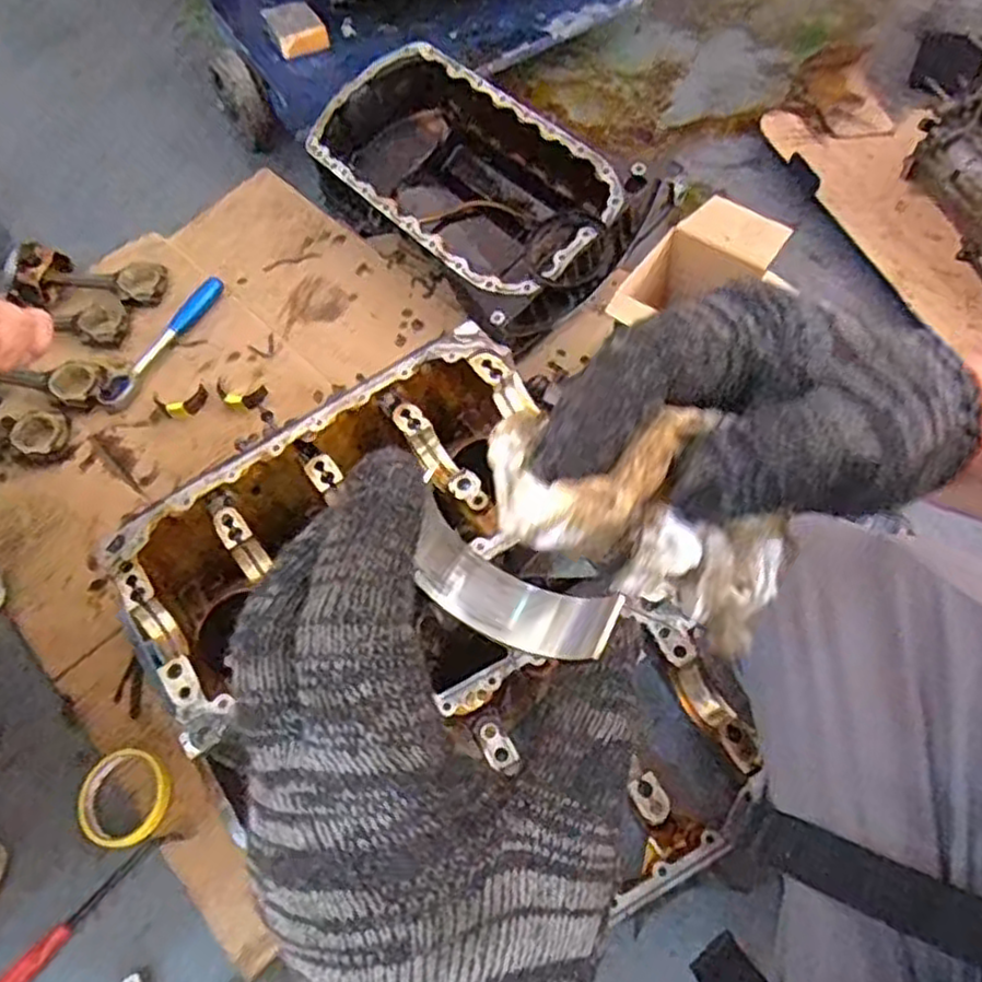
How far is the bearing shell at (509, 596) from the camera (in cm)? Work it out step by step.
Edges: (418, 544), (605, 645)
Physical span ≈ 6.0 cm
Apparent span = √((605 − 418)² + (645 − 544)²) = 213 px
Focal length ≈ 780 px
Distance = focal length × physical span ÷ apparent span = 780 × 6.0 ÷ 213 = 22.0 cm
